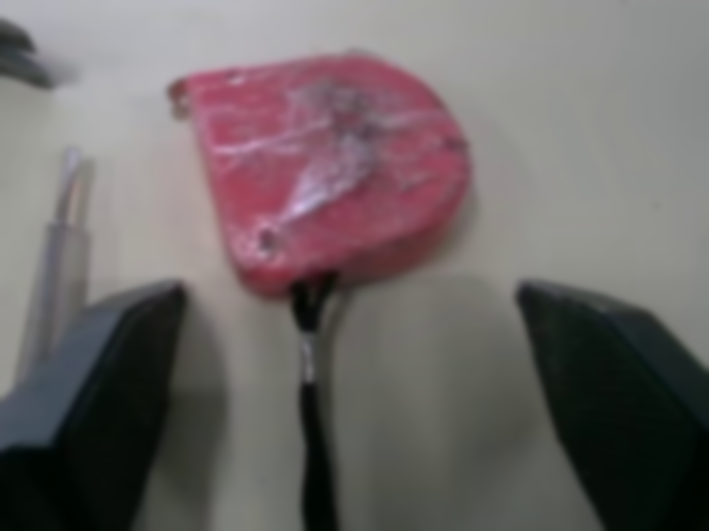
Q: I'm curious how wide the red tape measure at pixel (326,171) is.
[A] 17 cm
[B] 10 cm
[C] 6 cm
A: C
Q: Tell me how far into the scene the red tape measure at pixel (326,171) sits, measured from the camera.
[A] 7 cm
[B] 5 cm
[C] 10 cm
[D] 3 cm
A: C
